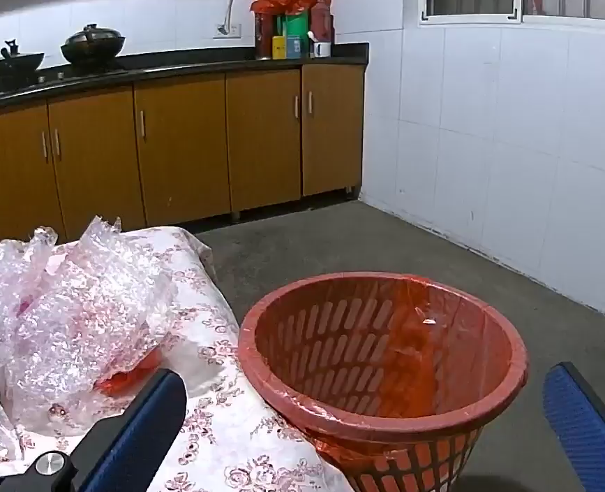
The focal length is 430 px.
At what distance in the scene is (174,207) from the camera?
1911mm

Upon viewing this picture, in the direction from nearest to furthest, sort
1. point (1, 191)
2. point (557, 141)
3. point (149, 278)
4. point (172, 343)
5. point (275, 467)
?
1. point (275, 467)
2. point (149, 278)
3. point (172, 343)
4. point (557, 141)
5. point (1, 191)

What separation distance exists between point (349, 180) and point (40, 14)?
1966 millimetres

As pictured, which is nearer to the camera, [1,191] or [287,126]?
[1,191]

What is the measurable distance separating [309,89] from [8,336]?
1.925 meters

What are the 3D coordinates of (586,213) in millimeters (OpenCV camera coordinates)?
(945, -111, 1215)

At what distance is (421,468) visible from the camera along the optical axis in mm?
327

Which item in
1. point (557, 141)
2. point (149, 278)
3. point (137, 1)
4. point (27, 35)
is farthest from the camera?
point (137, 1)

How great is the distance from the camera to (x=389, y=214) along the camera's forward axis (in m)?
2.207

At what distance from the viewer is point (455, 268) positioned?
161.6cm

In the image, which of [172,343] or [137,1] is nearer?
[172,343]

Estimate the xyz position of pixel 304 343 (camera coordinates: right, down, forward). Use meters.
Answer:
(0.001, 0.117, 0.512)

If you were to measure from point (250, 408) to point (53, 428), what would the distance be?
0.175m

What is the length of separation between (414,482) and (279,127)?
1866mm

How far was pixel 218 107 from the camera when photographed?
183.9 cm

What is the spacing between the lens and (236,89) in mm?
1847

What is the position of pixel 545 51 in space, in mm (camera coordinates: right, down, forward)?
(817, -684, 1207)

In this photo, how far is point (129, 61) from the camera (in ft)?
6.659

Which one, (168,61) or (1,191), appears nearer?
(1,191)

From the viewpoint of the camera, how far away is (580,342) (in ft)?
3.585

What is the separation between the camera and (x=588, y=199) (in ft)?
3.928

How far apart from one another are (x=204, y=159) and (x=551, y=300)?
1.559m

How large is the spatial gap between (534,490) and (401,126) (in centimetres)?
168.2
